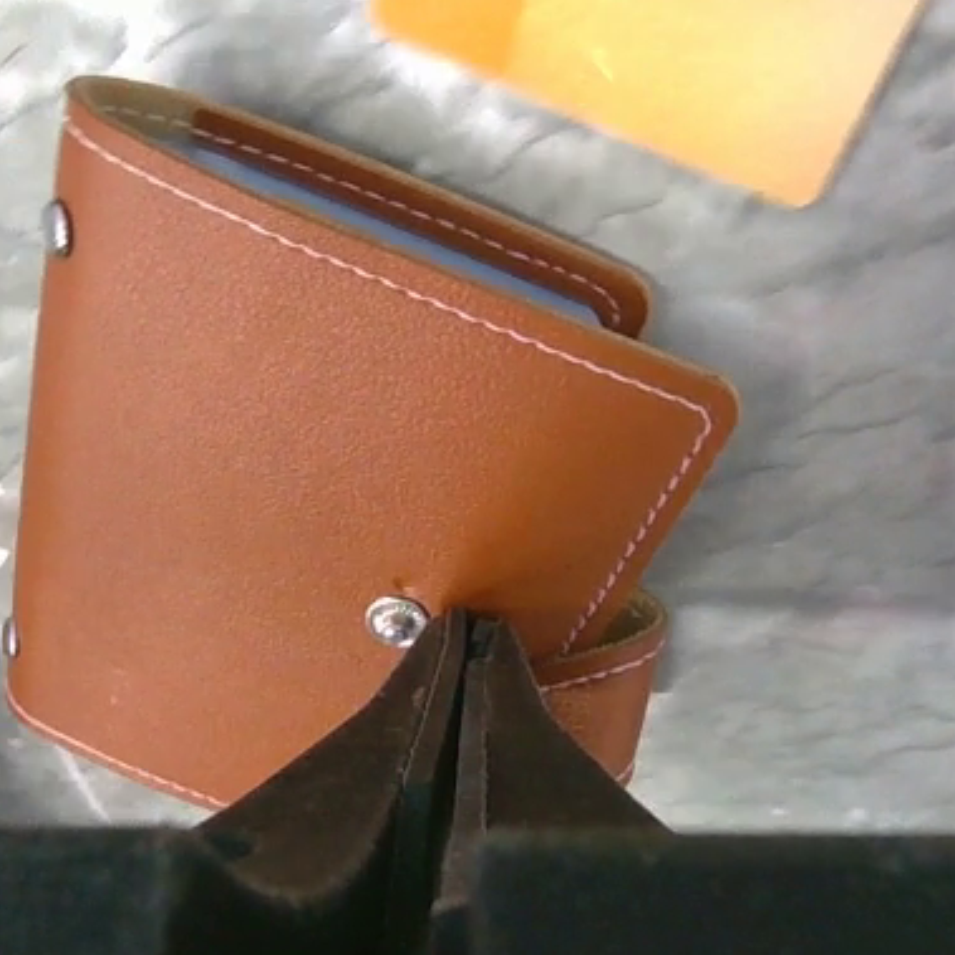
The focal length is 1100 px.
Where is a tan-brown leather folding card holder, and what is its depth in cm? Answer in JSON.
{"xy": [369, 432], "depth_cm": 13.0}
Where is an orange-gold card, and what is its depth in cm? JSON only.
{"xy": [694, 21], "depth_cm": 11.3}
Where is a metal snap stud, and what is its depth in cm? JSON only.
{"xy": [399, 618], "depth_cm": 14.4}
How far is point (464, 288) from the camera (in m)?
0.118
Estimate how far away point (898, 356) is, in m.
0.129
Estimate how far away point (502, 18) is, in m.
0.118
